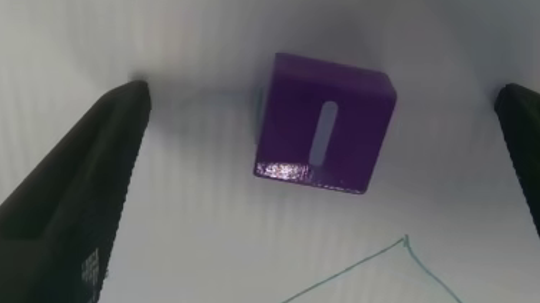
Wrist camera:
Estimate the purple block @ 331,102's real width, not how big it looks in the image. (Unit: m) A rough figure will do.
0.03
